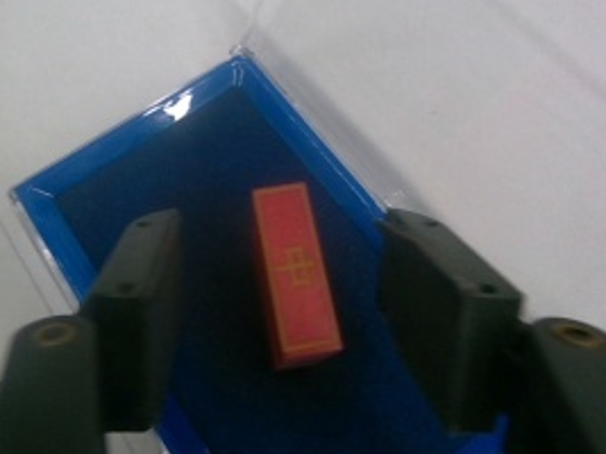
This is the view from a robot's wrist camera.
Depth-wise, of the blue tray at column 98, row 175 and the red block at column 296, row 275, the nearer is the red block.
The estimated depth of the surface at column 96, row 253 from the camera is 0.129 metres.
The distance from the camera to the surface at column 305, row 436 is 0.120 metres.
